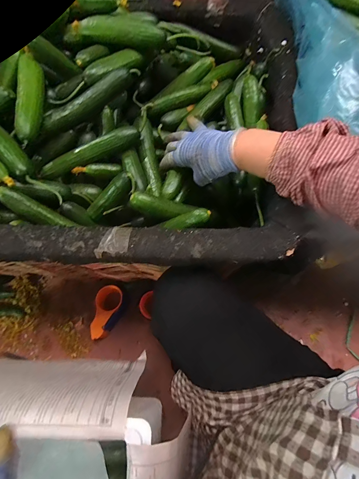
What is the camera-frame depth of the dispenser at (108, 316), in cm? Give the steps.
Edges: (112, 284), (101, 339)
Physical span parallel to the image plane ≈ 16.4 cm
Apparent span = √((112 − 101)² + (339 − 284)²) = 56 px
Focal length ≈ 260 px
Depth = focal length × physical span / apparent span = 260 × 16.4 / 56 = 76.1 cm
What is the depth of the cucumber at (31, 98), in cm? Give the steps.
Edges: (30, 52), (24, 145)
Physical span parallel to the image plane ≈ 14.8 cm
Apparent span = √((30 − 24)² + (145 − 52)²) = 93 px
Depth = focal length × physical span / apparent span = 260 × 14.8 / 93 = 41.4 cm
